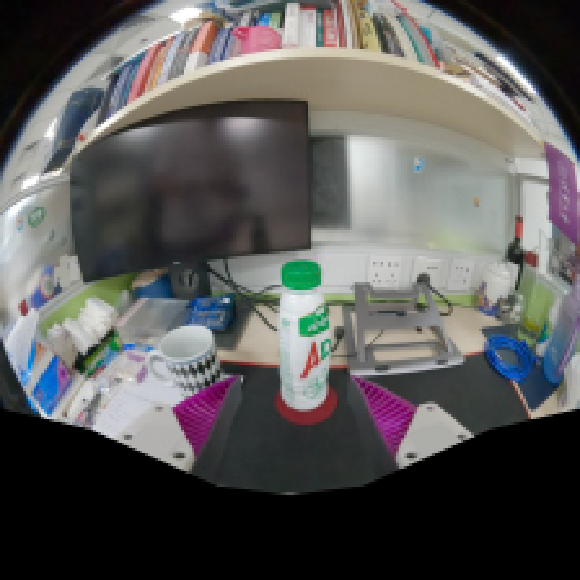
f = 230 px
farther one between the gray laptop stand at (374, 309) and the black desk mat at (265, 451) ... gray laptop stand
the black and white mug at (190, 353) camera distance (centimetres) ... 30.9
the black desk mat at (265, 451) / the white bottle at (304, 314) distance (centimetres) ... 18.3
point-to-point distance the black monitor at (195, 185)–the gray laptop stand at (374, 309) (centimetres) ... 44.2
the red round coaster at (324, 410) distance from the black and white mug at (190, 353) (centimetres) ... 21.5
